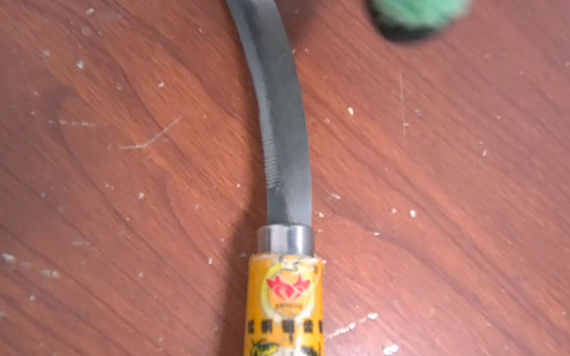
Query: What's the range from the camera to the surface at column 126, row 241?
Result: The surface at column 126, row 241 sits 0.099 m from the camera.
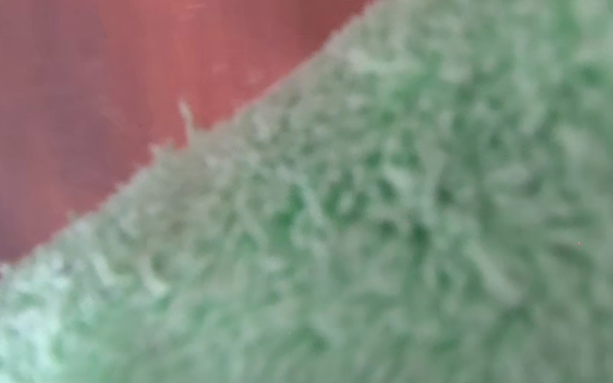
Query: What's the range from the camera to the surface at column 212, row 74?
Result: The surface at column 212, row 74 sits 0.130 m from the camera.
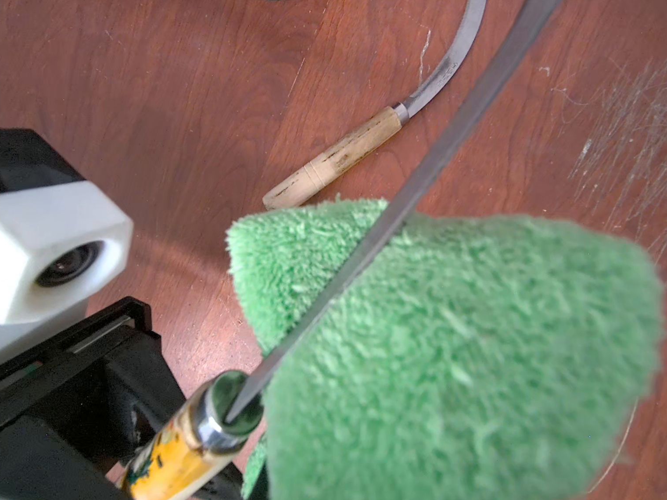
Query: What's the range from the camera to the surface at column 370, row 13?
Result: The surface at column 370, row 13 sits 0.256 m from the camera.
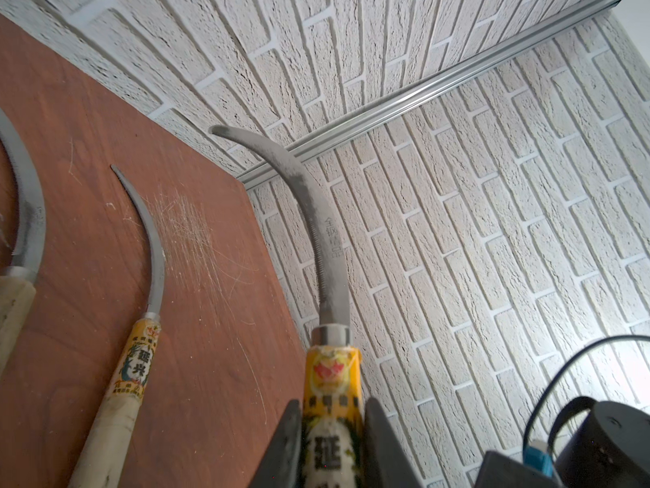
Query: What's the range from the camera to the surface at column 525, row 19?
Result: The surface at column 525, row 19 sits 0.591 m from the camera.
